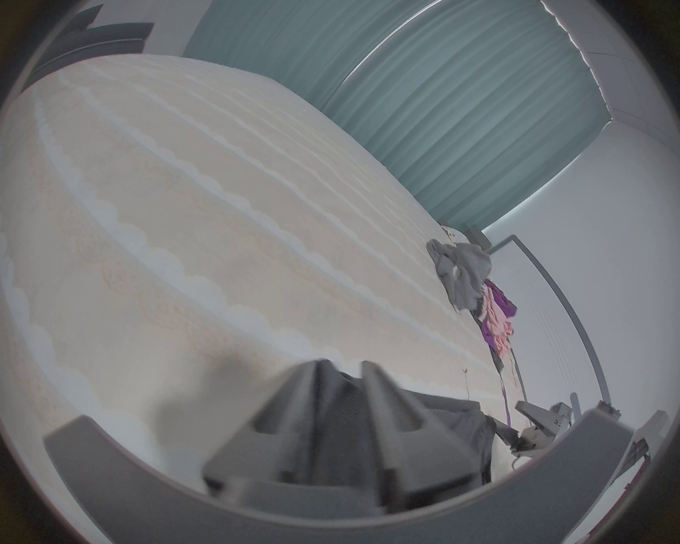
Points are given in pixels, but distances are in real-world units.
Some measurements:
What distance separates the spot at (443,333) from the spot at (457,143)? Answer: roughly 148.3 cm
What distance separates the spot at (419,301) from the spot at (432,119)? Answer: roughly 143.6 cm
What distance separates the spot at (240,161) from the spot at (491,397)? Answer: roughly 59.1 cm
In this picture, how far from the camera is the spot at (419,301)? Answer: roughly 24.9 cm
Which of these two is further from the camera: the spot at (443,333), the spot at (457,143)? Answer: the spot at (457,143)
Find the difference in distance from the camera, the spot at (418,319) versus the spot at (240,161). Answer: roughly 6.3 cm
